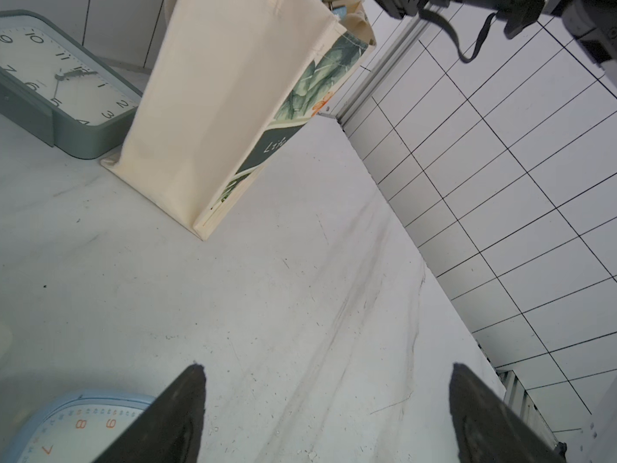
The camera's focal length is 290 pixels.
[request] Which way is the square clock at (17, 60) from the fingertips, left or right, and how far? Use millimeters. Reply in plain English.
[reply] Lining my fingers up with the square clock at (17, 60) takes a sideways move of 290 mm left.
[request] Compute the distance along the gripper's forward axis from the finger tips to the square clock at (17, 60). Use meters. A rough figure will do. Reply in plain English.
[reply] To be level with the square clock at (17, 60), the gripper must still advance 0.25 m.
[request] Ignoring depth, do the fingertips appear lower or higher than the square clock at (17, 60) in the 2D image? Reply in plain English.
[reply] In the 2D image, the fingertips appear lower than the square clock at (17, 60).
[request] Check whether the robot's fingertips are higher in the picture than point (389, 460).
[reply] Yes.
